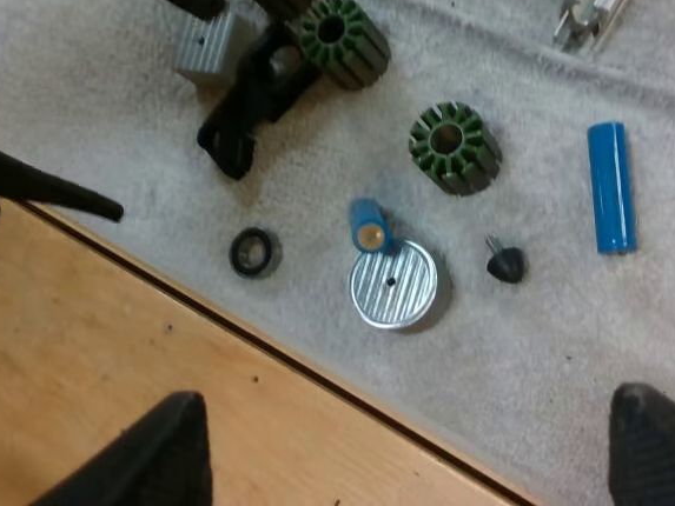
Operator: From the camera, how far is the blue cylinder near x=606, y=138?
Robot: The blue cylinder near x=606, y=138 lies at roughly 358mm from the camera.
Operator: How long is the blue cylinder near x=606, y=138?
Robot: The object referred to as the blue cylinder near x=606, y=138 is roughly 65mm long.
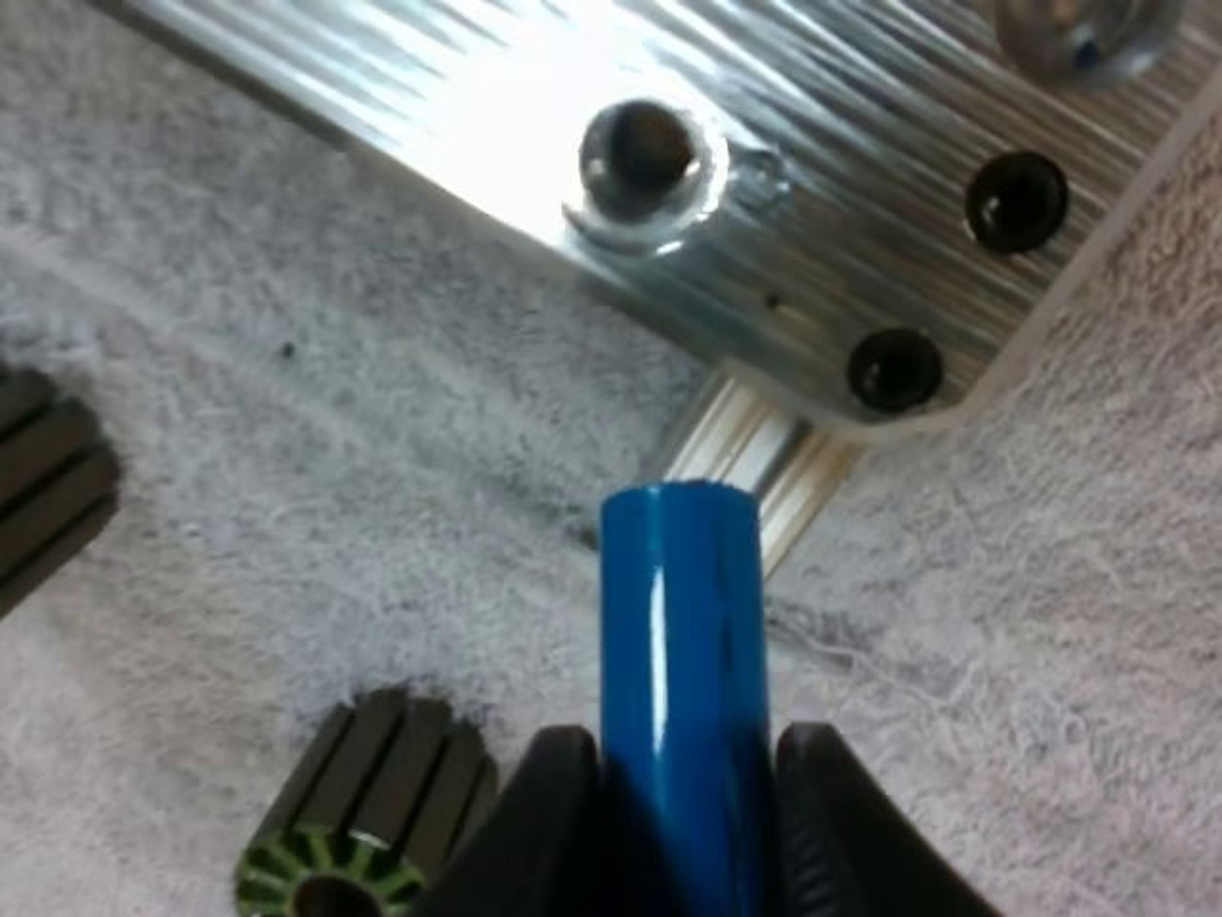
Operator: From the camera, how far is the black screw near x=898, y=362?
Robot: The black screw near x=898, y=362 lies at roughly 132mm from the camera.
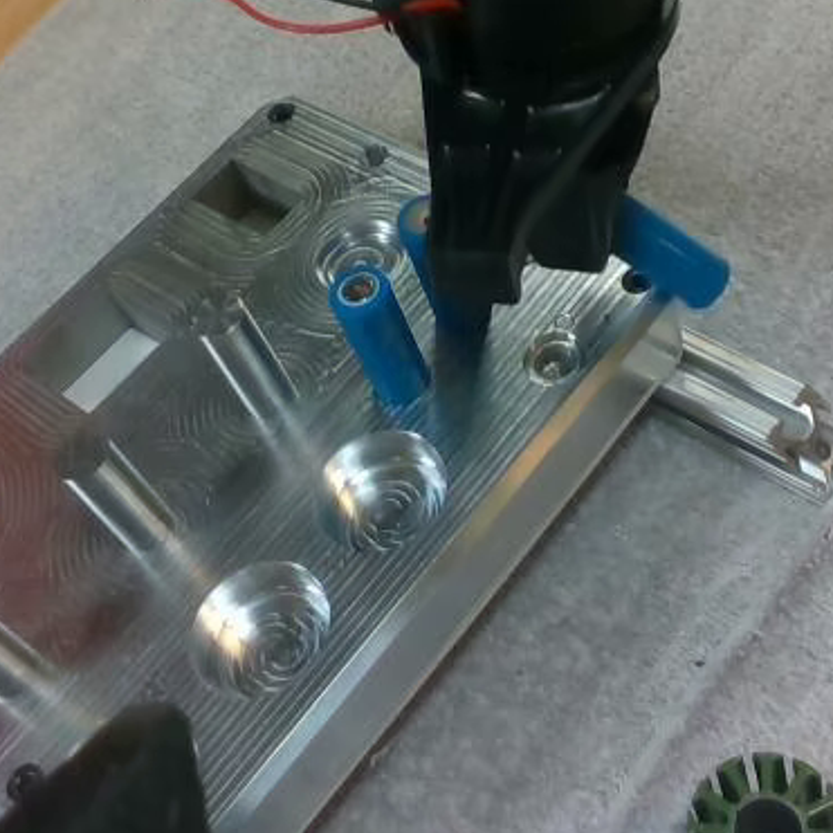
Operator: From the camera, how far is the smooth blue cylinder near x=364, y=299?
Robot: The smooth blue cylinder near x=364, y=299 lies at roughly 383mm from the camera.
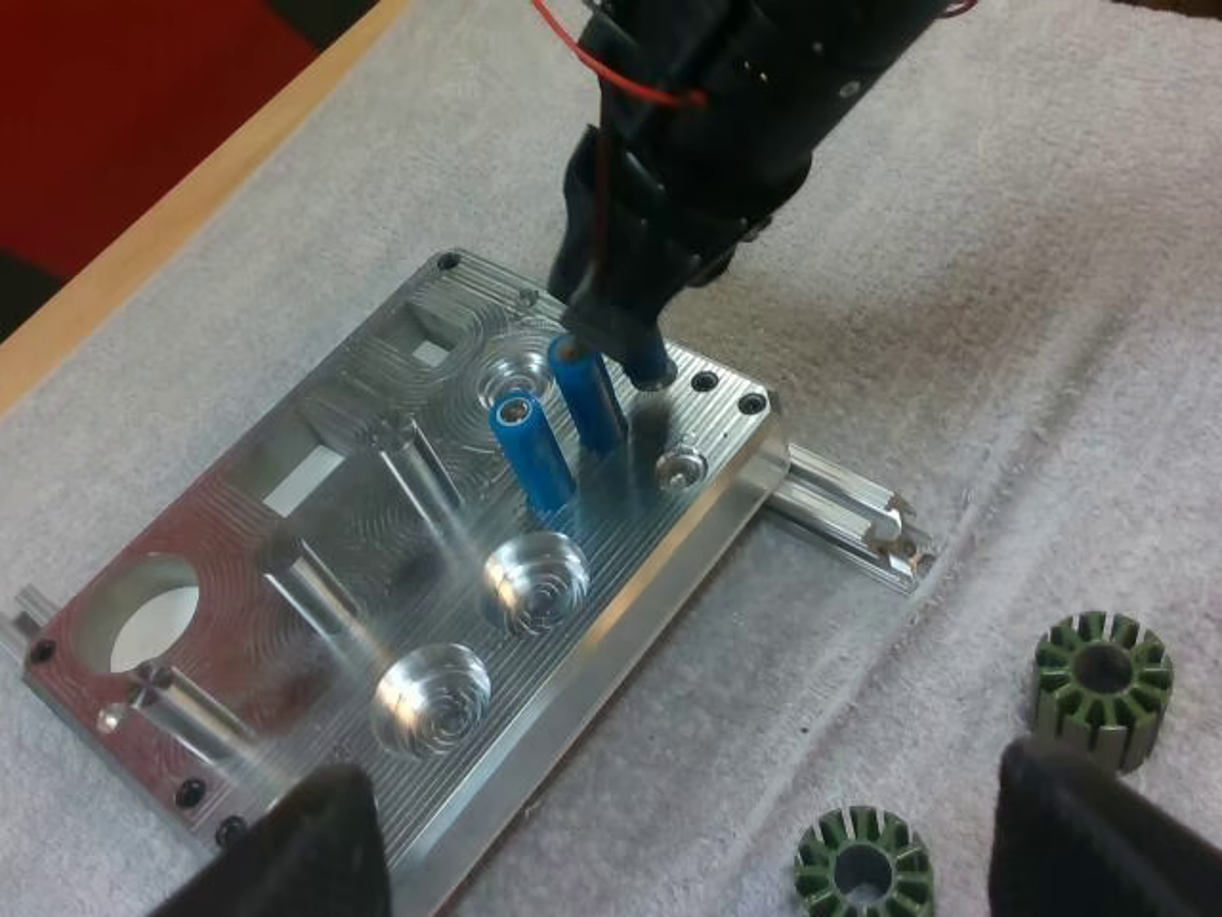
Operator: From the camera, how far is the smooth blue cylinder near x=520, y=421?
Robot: The smooth blue cylinder near x=520, y=421 lies at roughly 382mm from the camera.
